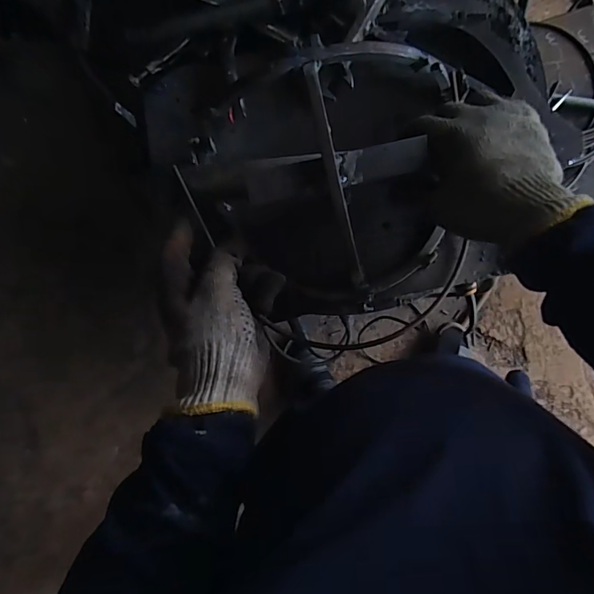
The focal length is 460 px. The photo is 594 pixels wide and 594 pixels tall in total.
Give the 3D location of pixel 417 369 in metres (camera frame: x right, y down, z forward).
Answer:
(0.097, 0.058, 0.361)

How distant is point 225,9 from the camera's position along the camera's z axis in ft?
1.495

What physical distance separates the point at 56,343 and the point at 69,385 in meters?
0.134

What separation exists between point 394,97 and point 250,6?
0.166 meters

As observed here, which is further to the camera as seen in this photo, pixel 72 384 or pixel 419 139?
pixel 72 384

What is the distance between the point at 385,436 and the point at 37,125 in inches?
60.99

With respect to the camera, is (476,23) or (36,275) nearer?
(476,23)

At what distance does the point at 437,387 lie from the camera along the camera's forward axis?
0.322 meters

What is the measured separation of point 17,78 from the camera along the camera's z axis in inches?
55.46

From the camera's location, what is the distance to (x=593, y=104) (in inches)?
27.94

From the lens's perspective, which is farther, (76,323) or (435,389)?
(76,323)

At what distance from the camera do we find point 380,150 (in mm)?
351

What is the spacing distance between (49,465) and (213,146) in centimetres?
136.2

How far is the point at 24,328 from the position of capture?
4.698 feet

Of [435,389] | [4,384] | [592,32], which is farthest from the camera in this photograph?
[4,384]

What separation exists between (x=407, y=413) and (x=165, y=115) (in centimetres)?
39.6

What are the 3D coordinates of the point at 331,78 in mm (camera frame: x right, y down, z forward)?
(35, -220, 454)

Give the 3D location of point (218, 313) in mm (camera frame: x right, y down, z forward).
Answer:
(-55, 12, 330)

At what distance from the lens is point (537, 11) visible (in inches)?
49.38

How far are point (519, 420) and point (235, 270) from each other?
231mm

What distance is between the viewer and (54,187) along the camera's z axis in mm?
1475

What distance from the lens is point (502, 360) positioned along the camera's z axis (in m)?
1.219

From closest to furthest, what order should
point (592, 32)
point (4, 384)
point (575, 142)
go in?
1. point (575, 142)
2. point (592, 32)
3. point (4, 384)
